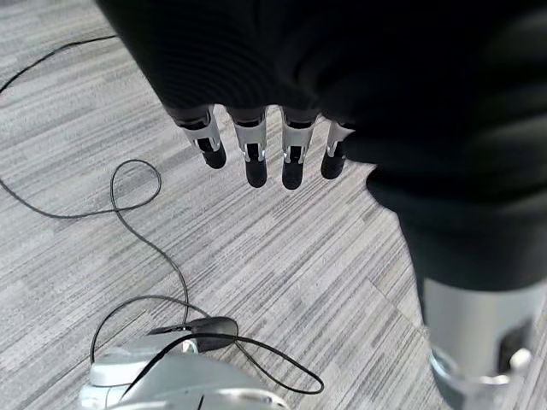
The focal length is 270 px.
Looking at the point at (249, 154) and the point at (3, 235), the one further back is the point at (3, 235).
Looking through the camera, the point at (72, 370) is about 47 centimeters away.
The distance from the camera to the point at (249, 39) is 6 centimeters.
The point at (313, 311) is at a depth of 61 centimeters.
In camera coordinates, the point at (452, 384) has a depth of 9 centimeters.
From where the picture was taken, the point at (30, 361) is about 46 centimeters away.
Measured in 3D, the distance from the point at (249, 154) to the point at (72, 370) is 56 centimeters.
